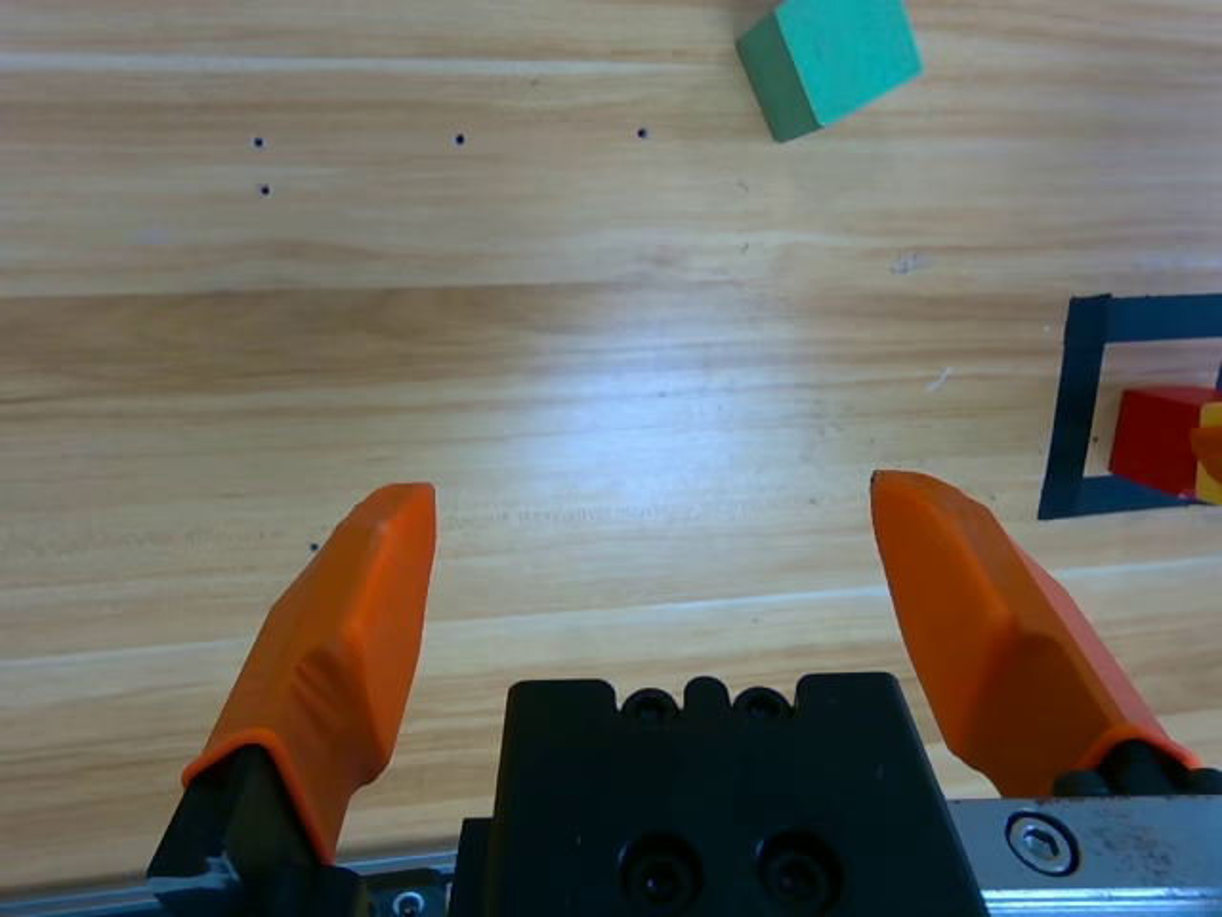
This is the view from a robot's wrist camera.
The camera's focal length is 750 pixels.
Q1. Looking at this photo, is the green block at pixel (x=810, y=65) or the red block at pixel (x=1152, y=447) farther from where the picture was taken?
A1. The red block

